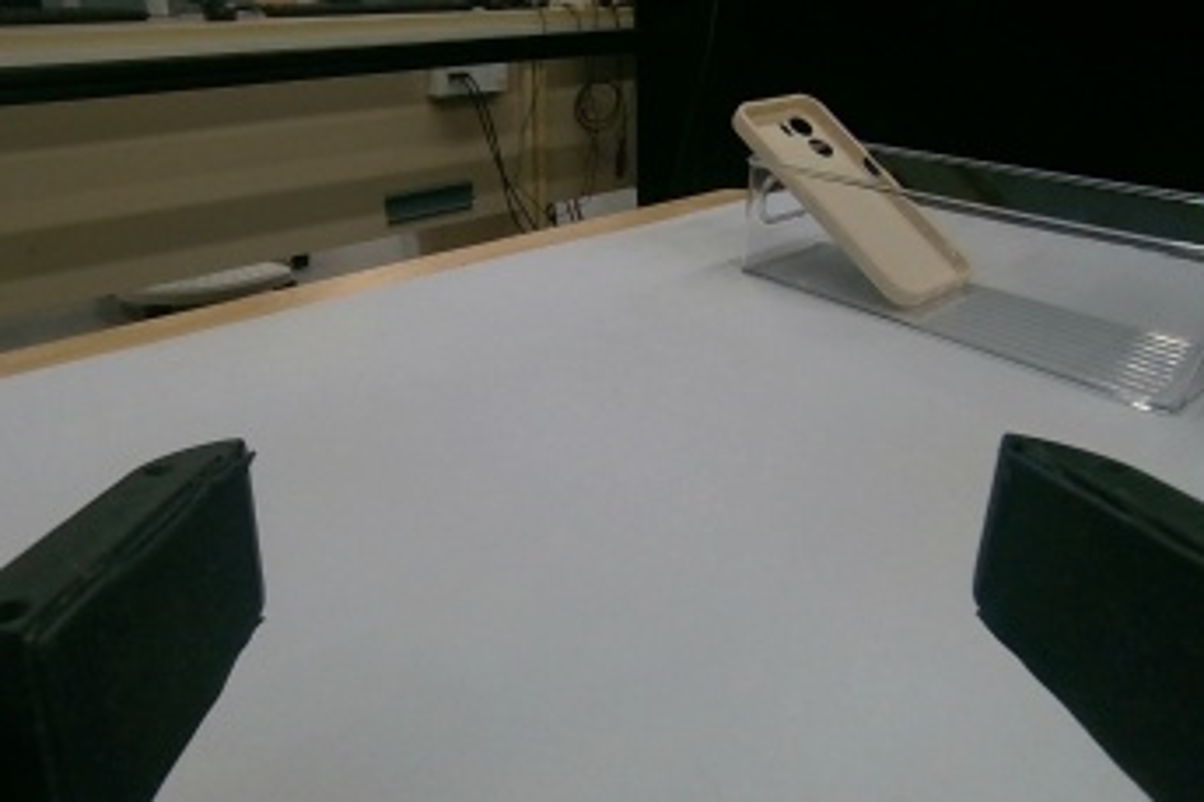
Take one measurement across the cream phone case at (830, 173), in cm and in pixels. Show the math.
Real size ≈ 17.0 cm
Edge pixels: (765, 102), (940, 293)
Apparent size = √((940 − 765)² + (293 − 102)²) = 259 px
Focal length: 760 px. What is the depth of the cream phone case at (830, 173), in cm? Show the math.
Depth = focal length × real size ÷ apparent size = 760 × 17.0 ÷ 259 = 49.9 cm
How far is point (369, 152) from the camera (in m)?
1.515
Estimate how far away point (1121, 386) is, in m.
0.346
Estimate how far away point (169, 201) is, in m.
1.350
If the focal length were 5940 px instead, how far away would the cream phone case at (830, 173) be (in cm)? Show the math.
Depth = focal length × real size ÷ apparent size = 5940 × 17.0 ÷ 259 = 389.9 cm
